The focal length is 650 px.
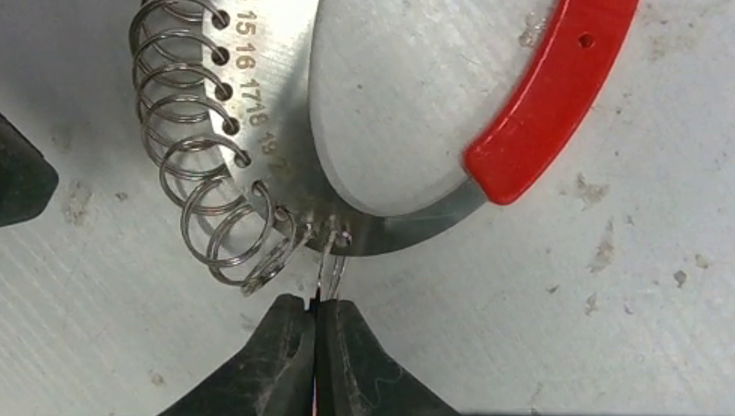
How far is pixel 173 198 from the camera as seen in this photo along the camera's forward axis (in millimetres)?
162

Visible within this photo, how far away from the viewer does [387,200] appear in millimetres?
162

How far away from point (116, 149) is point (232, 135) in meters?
0.030

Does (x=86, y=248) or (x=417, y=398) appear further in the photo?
(x=86, y=248)

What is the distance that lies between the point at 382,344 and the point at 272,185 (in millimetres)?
51

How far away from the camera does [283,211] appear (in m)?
0.161

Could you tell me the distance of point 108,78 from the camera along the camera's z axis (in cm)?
15.7

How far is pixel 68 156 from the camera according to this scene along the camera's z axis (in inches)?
6.32

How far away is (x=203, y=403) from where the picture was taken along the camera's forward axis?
0.082 metres

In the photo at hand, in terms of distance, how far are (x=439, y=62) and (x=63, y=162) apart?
9.7cm

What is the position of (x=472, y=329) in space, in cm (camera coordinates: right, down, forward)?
(2.7, 3.1, 17.0)

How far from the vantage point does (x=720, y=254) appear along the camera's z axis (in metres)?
0.166

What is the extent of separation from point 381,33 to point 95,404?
0.125 m

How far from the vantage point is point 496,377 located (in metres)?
0.173

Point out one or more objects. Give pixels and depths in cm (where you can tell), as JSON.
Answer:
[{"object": "keyring", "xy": [287, 95]}, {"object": "red sleeve", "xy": [573, 50], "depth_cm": 15.2}, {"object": "small wire ring", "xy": [331, 263]}]

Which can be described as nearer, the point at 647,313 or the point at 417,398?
the point at 417,398

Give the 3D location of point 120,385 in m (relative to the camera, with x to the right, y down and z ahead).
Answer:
(-0.067, 0.048, 0.173)

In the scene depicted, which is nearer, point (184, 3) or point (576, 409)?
point (184, 3)
